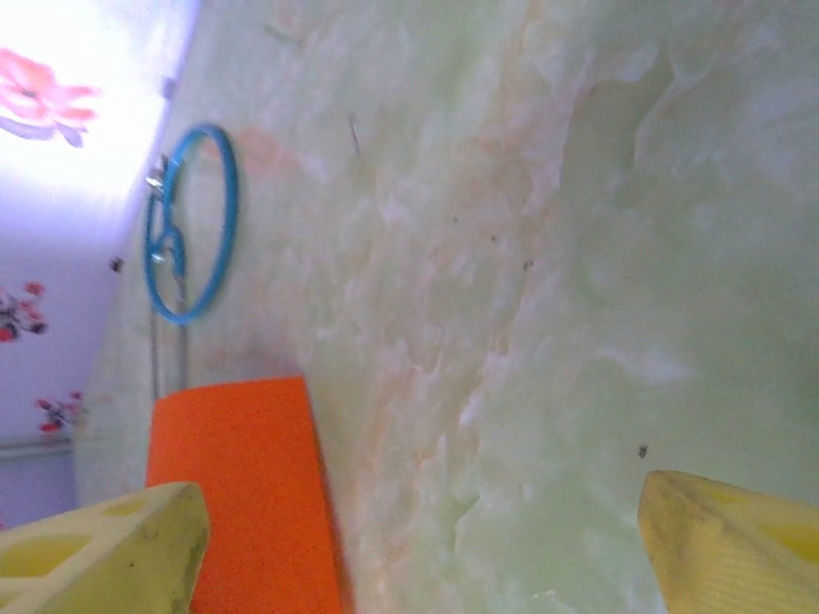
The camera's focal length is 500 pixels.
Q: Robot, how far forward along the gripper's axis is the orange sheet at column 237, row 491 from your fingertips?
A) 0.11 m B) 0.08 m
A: A) 0.11 m
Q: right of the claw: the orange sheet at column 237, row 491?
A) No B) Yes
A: A) No
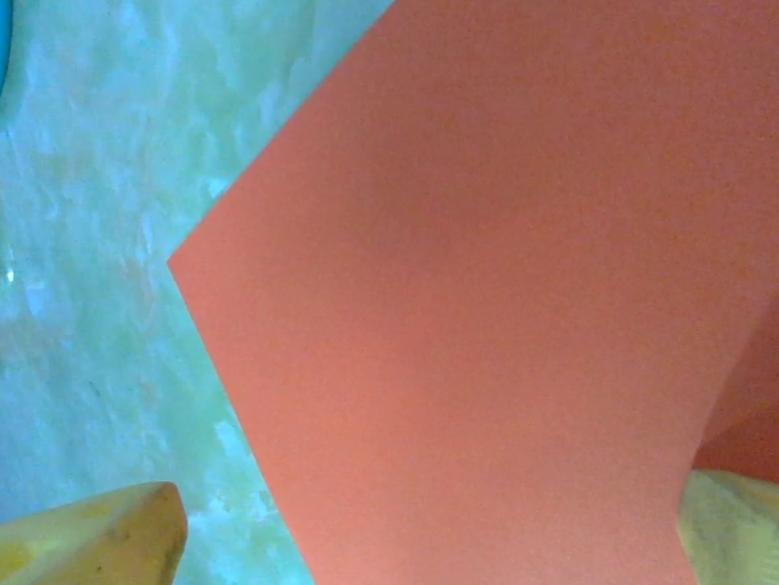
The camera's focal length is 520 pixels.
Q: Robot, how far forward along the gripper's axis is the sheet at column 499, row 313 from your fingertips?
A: 0.03 m
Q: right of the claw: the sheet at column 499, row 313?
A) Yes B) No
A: A) Yes
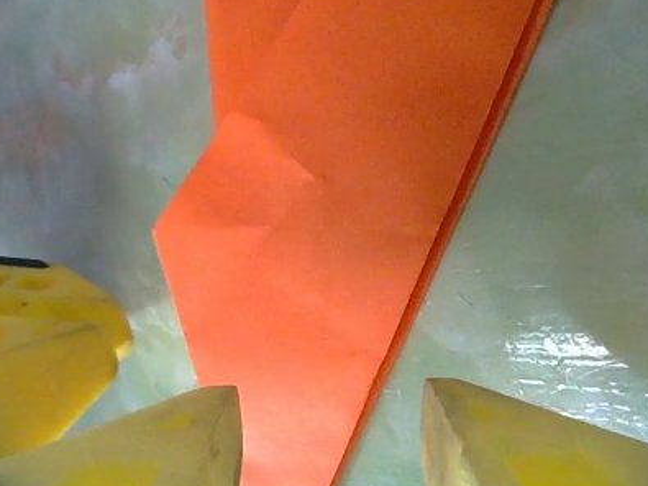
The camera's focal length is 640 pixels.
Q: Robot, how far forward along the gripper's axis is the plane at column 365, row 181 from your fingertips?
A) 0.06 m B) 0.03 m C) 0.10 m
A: B) 0.03 m
